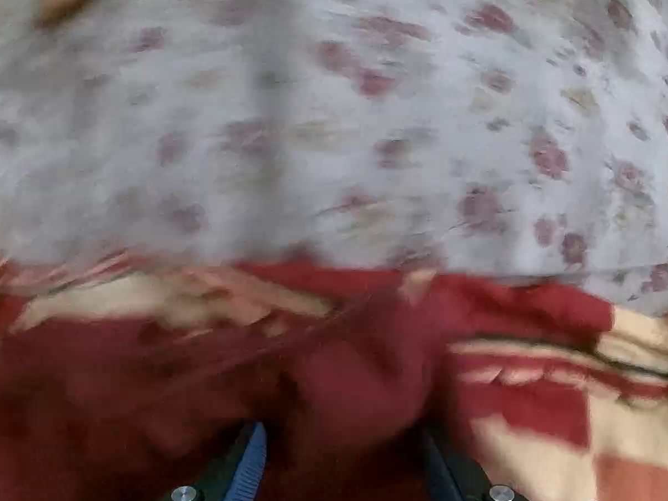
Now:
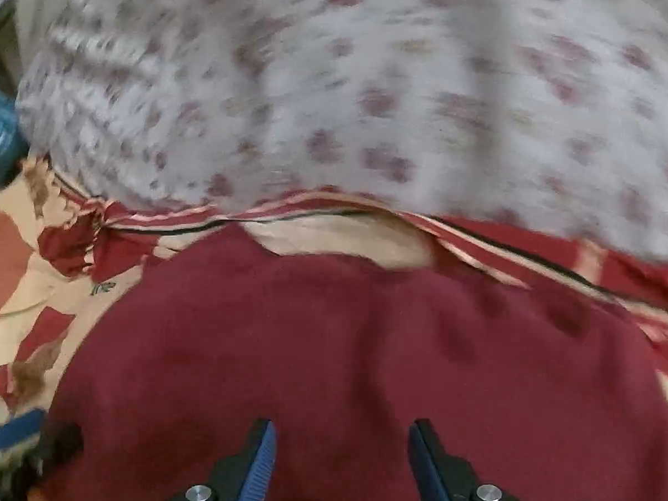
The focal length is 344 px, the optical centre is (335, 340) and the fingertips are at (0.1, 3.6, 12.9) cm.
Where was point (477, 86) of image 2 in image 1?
[263, 106]
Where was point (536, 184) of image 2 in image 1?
[334, 209]
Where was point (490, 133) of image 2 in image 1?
[275, 158]
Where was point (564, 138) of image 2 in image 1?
[371, 143]
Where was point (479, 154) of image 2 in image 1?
[266, 186]
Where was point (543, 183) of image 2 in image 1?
[343, 206]
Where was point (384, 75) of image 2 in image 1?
[176, 119]
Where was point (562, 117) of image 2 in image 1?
[368, 117]
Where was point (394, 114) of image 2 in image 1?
[182, 160]
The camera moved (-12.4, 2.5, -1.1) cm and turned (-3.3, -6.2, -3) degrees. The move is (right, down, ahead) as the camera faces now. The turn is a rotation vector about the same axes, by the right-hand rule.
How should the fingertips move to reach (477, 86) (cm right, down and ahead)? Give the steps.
Match in image 1: (263, 106)
Lens distortion: too large to triangulate
Depth by eye ~ 18.6 cm
Right of the camera ~ 10.4 cm
Down from the camera ~ -18.8 cm
Offset = (right, down, depth) - fingertips = (10.4, -18.8, 18.6) - (0.1, 3.6, 12.9) = (10.3, -22.4, 5.7) cm
Between the fingers? no
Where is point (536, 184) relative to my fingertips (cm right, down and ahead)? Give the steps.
Match in image 1: (334, 209)
Lens distortion: too large to triangulate
Depth by eye ~ 20.4 cm
Right of the camera ~ 14.9 cm
Down from the camera ~ -11.6 cm
Offset = (right, down, depth) - fingertips = (14.9, -11.6, 20.4) - (0.1, 3.6, 12.9) = (14.8, -15.2, 7.5) cm
Between the fingers? no
